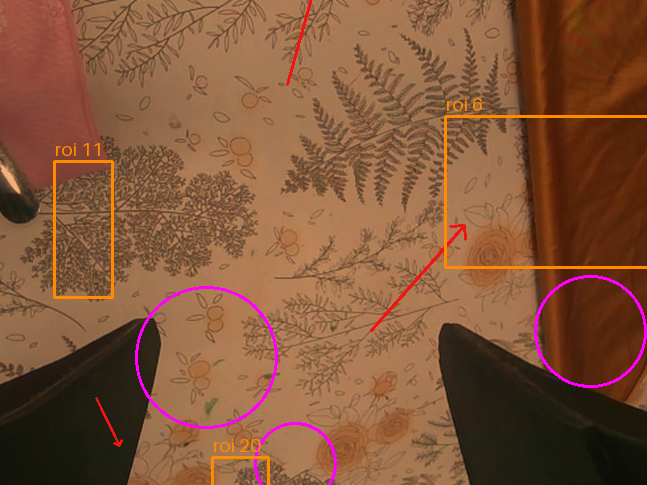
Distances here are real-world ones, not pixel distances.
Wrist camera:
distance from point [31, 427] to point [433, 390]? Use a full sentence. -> The actual distance between point [31, 427] and point [433, 390] is close to 339 mm.
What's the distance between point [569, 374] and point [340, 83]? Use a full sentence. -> A string stretched from point [569, 374] to point [340, 83] would measure 311 mm.
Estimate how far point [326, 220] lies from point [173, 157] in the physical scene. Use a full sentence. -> The estimated distance from point [326, 220] to point [173, 157] is 95 mm.
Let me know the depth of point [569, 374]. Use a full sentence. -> The camera's distance to point [569, 374] comes out to 431 mm.
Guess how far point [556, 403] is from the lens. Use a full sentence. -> The range from the camera to point [556, 403] is 87 mm.
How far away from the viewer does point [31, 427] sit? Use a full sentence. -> Point [31, 427] is at a depth of 78 mm.
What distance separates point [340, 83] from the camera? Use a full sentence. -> The z-distance from the camera to point [340, 83] is 292 mm.
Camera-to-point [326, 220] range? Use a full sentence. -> The camera's distance to point [326, 220] comes out to 310 mm.
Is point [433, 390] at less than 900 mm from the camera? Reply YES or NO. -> YES
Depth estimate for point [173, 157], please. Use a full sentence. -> Looking through the camera, point [173, 157] is about 266 mm away.
